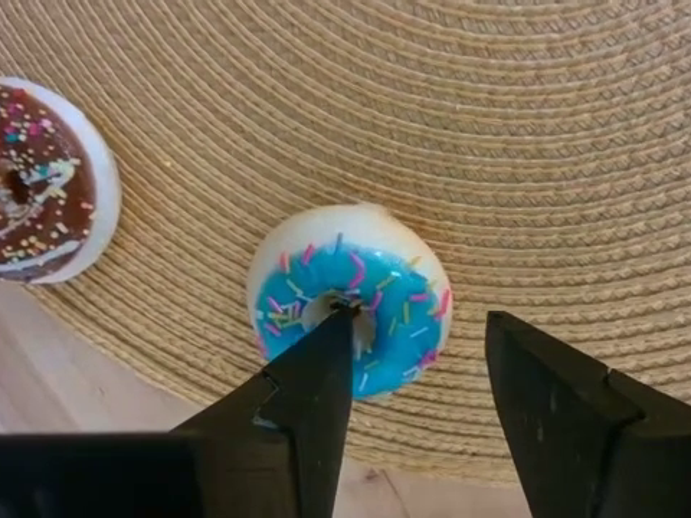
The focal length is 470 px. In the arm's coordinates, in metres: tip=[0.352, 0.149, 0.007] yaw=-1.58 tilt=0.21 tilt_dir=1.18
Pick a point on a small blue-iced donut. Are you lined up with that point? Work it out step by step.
Small blue-iced donut: pixel (387, 331)
Spot straight below the gripper: (430, 337)
Error right in the image ≈ -0.009 m
Error up in the image ≈ 0.004 m
Image right, in the arm's axes = (cos(yaw), sin(yaw)) = (cos(-1.58), sin(-1.58)) = (-0.009, -1.000)
Image up, in the arm's axes = (-sin(yaw), cos(yaw)) = (1.000, -0.009)
Move = error right × image right + error up × image up = -0.009 × (-0.009, -1.000) + 0.004 × (1.000, -0.009) = (0.004, 0.009) m
Goal = tip + move = (0.352, 0.149) + (0.004, 0.009) = (0.356, 0.158) m
Length of the move = √(0.004² + 0.009²) = 0.010 m
Lined up (within 0.02 m)? 0.010 < 0.02, so yes
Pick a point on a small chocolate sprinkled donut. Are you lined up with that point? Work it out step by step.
Small chocolate sprinkled donut: pixel (16, 182)
Spot straight below the gripper: (430, 337)
Error right in the image ≈ -0.100 m
Error up in the image ≈ 0.034 m
Image right, in the arm's axes = (cos(yaw), sin(yaw)) = (cos(-1.58), sin(-1.58)) = (-0.009, -1.000)
Image up, in the arm's axes = (-sin(yaw), cos(yaw)) = (1.000, -0.009)
Move = error right × image right + error up × image up = -0.100 × (-0.009, -1.000) + 0.034 × (1.000, -0.009) = (0.035, 0.100) m
Goal = tip + move = (0.352, 0.149) + (0.035, 0.100) = (0.387, 0.249) m
Length of the move = √(0.035² + 0.100²) = 0.106 m
Lined up (within 0.02 m)? 0.106 ≥ 0.02, so no
